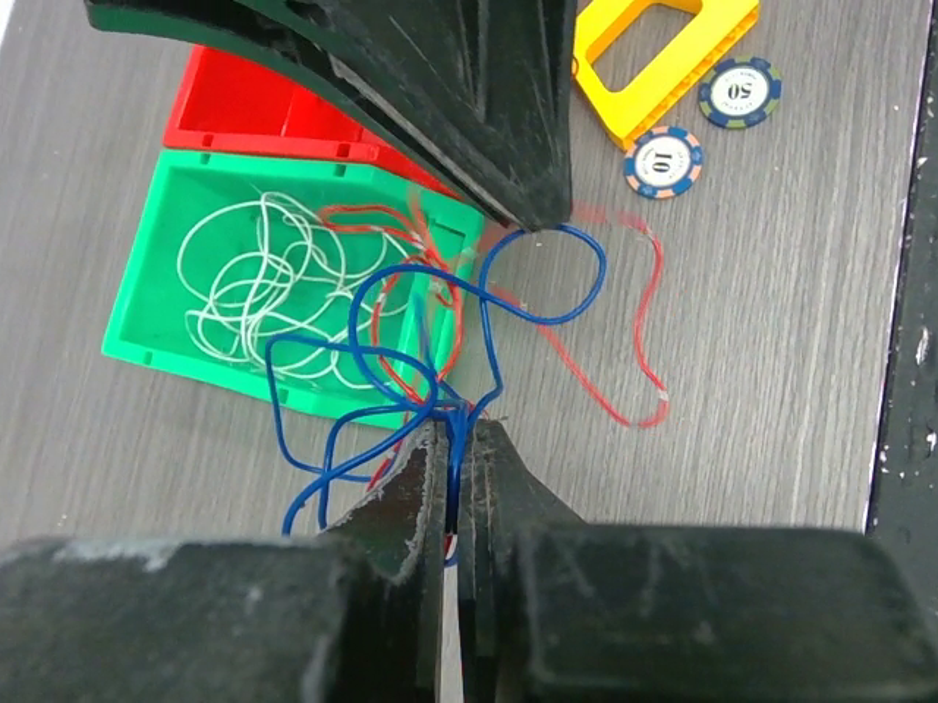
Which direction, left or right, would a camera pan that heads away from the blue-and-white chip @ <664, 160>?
left
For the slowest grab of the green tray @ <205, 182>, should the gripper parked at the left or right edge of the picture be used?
right
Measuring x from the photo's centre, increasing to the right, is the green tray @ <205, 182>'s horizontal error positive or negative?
negative
